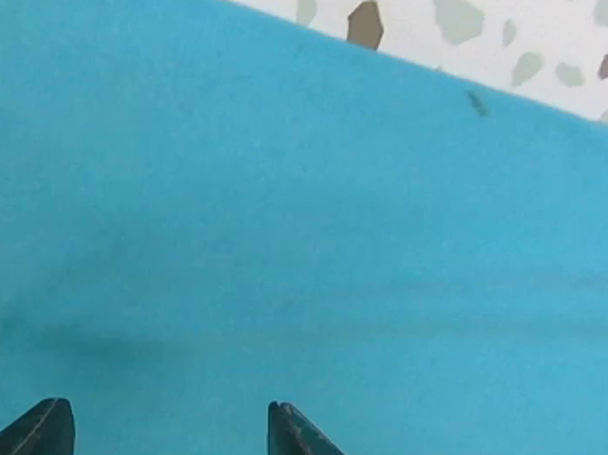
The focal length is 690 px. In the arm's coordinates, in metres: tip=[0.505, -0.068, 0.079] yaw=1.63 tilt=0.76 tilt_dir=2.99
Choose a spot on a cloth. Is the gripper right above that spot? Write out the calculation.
Cloth: at (146, 200)
Spot straight below the gripper: (134, 358)
Gap right in the picture: about 0.004 m
Gap up in the picture: about 0.049 m
Picture right, in the arm's axes = (cos(yaw), sin(yaw)) = (cos(1.63), sin(1.63)) = (-0.059, 0.998)
Picture up, in the arm's axes = (-sin(yaw), cos(yaw)) = (-0.998, -0.059)
Move = gap right * picture right + gap up * picture up = 0.004 * (-0.059, 0.998) + 0.049 * (-0.998, -0.059) = (-0.049, 0.001) m
Target = tip + move = (0.505, -0.068) + (-0.049, 0.001) = (0.456, -0.067) m
Distance to move = sqrt((-0.049)^2 + 0.001^2) = 0.049 m
Lined up (within 0.02 m)? 0.049 >= 0.02, so no
